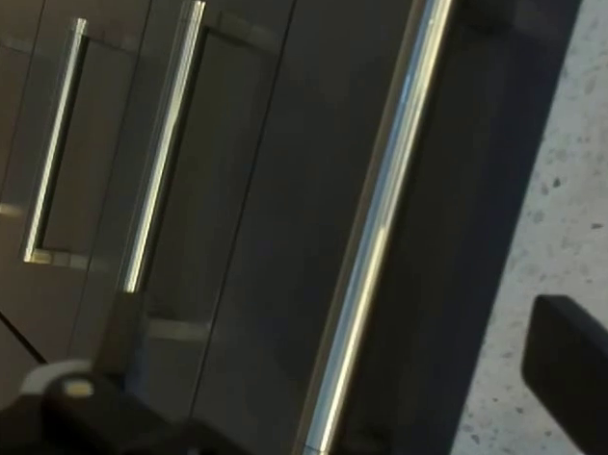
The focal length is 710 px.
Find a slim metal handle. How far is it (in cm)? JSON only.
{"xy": [35, 255], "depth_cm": 49.7}
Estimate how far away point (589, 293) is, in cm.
18.1
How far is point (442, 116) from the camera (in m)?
0.25
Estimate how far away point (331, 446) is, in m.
0.23
